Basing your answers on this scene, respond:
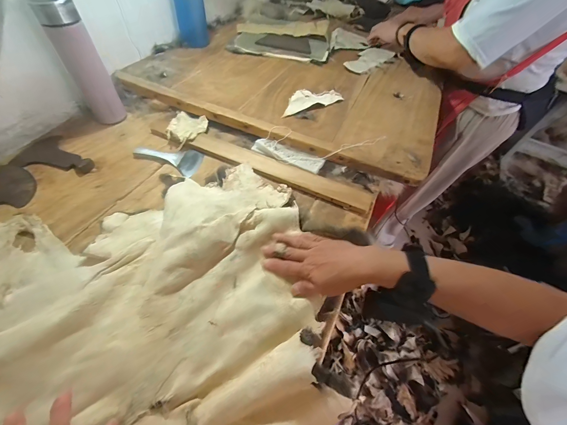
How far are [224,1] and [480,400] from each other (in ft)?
6.160

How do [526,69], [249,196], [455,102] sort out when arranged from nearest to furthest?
[249,196], [526,69], [455,102]

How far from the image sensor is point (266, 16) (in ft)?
3.086

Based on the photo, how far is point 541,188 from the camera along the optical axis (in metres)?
2.104

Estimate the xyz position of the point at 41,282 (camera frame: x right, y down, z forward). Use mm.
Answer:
(-337, 98, 364)

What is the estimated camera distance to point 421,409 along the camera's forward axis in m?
1.092

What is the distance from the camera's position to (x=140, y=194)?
49.0 centimetres

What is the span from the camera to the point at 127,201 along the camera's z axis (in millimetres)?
480

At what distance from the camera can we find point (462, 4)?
24.81 inches

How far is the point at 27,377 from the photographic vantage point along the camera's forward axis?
0.971ft

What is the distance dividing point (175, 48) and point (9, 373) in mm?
812

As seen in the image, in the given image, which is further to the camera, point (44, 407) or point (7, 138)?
point (7, 138)

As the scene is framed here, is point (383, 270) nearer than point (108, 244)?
Yes

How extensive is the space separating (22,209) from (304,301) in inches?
19.75

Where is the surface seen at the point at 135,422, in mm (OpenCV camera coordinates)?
(-159, 226, 281)

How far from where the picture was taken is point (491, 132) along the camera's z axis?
0.763 m

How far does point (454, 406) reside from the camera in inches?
42.85

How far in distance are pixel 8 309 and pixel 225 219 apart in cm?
30.0

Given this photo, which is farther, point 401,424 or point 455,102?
point 401,424

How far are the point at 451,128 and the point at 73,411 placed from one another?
101.0cm

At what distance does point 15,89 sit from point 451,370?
1757 millimetres

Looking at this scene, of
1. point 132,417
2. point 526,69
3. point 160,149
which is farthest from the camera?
point 526,69

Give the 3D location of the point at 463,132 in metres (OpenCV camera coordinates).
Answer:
(0.537, -0.239, 0.783)
